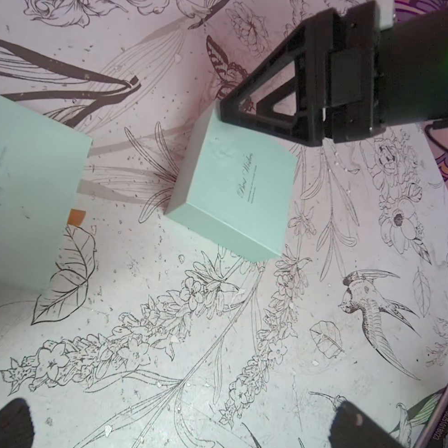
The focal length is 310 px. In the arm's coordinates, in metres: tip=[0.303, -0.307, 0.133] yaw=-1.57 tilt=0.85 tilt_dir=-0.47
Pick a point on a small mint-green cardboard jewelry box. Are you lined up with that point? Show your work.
Small mint-green cardboard jewelry box: at (233, 194)
Where the gripper would land, going straight down: (96, 374)
Gap right in the picture: about 0.084 m
Gap up in the picture: about 0.119 m
Picture right, in the arm's axes = (cos(yaw), sin(yaw)) = (cos(-1.57), sin(-1.57)) = (0.001, -1.000)
Picture up, in the arm's axes = (-sin(yaw), cos(yaw)) = (1.000, 0.001)
Move = gap right * picture right + gap up * picture up = 0.084 * (0.001, -1.000) + 0.119 * (1.000, 0.001) = (0.119, -0.084) m
Goal = tip + move = (0.303, -0.307) + (0.119, -0.084) = (0.422, -0.391) m
Length of the move = sqrt(0.119^2 + (-0.084)^2) = 0.146 m
Lined up (within 0.02 m)? 0.146 >= 0.02, so no
